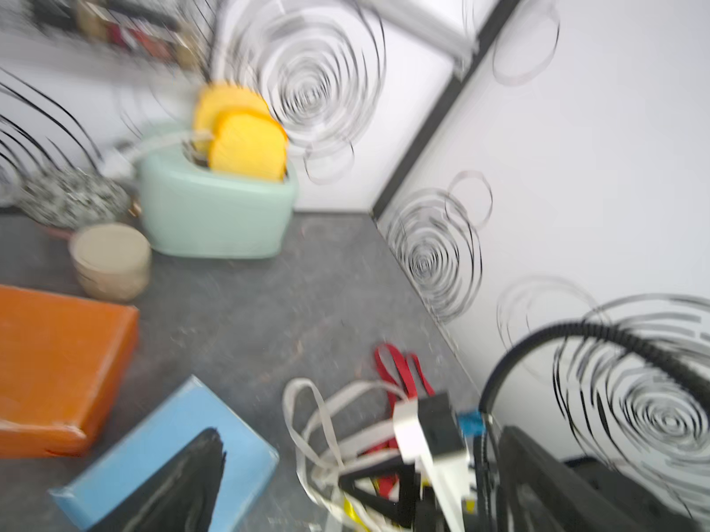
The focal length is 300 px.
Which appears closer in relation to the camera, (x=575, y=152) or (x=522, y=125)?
(x=575, y=152)

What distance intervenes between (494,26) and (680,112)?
344 millimetres

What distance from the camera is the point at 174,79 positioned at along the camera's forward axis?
446 mm

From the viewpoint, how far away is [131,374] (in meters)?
0.382

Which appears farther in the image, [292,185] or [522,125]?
[522,125]

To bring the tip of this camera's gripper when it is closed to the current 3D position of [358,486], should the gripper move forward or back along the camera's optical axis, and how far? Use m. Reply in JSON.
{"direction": "forward", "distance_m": 0.197}

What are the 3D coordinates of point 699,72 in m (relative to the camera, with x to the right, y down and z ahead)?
(0.463, -0.244, 0.397)

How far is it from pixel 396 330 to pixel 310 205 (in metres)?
0.364

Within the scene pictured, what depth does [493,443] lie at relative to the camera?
0.208 metres

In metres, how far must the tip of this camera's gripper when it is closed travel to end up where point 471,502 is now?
0.181

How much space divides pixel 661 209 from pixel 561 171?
0.150m

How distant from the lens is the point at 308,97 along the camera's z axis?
1.819 ft

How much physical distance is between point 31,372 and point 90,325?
0.188ft

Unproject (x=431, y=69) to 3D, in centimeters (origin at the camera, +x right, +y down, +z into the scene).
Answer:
(16.1, -38.3, 62.2)

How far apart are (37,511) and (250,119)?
0.458 meters

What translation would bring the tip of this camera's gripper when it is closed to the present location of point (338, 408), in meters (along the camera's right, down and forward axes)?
(-0.027, 0.162, 0.380)

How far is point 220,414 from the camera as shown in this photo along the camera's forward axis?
331 millimetres

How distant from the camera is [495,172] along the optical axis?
621 mm

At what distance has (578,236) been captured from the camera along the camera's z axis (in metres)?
0.515

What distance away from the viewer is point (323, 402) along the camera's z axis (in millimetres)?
468

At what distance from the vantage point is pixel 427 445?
0.675 feet

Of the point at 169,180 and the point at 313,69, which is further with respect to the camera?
the point at 313,69

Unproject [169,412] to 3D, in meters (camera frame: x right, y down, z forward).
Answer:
(-0.193, 0.143, 0.311)

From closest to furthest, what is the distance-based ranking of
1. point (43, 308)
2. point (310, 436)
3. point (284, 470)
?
point (43, 308)
point (284, 470)
point (310, 436)

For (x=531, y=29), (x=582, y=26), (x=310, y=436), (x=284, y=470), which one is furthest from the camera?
(x=531, y=29)

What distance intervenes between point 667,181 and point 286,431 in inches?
25.38

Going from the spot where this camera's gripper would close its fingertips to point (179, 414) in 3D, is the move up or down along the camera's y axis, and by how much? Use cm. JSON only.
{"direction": "down", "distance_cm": 9.5}
